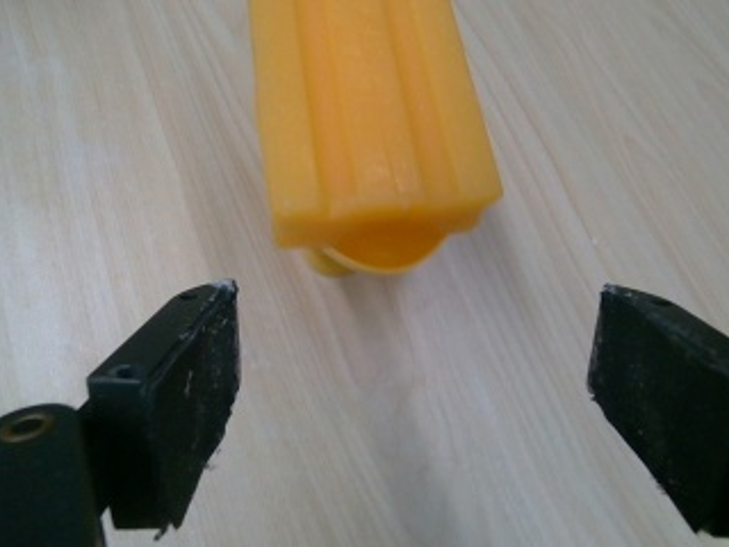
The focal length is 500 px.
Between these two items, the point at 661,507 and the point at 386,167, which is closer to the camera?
the point at 386,167

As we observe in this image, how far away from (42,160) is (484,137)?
20.1 cm

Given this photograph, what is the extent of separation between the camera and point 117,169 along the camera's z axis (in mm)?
231

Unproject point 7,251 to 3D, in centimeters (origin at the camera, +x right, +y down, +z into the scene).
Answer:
(-15.4, -0.9, 21.3)

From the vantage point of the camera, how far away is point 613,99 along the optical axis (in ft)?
0.925

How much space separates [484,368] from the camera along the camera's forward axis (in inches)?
8.67

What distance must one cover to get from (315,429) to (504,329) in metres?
0.096

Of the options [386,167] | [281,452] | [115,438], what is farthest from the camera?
[281,452]

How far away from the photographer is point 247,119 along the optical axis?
0.249 metres

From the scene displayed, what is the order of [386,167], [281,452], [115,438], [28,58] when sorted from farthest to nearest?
1. [28,58]
2. [281,452]
3. [386,167]
4. [115,438]

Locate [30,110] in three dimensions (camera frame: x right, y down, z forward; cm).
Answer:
(-16.0, -7.8, 23.6)

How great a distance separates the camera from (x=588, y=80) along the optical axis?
284 millimetres

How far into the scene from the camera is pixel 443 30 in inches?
6.63

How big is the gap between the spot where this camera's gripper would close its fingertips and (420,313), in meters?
0.114

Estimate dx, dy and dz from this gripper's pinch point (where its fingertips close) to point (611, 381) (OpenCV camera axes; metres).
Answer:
(0.036, 0.013, -0.022)

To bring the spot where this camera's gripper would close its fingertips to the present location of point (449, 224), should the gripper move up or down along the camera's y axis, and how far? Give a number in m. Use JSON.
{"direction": "up", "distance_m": 0.022}

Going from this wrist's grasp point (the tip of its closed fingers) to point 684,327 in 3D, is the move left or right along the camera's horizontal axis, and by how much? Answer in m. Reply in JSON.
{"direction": "right", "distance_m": 0.040}

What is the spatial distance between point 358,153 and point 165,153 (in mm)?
130

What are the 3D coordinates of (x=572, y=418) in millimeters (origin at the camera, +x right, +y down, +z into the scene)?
(92, 64, 217)

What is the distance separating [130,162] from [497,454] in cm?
21.2

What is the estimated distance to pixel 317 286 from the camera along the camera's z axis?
0.224 m

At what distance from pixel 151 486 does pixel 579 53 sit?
316 millimetres

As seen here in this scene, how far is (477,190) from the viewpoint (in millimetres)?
151

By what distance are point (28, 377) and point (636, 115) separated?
0.329m

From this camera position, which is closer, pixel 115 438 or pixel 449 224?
pixel 115 438

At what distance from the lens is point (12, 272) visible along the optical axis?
0.210 metres
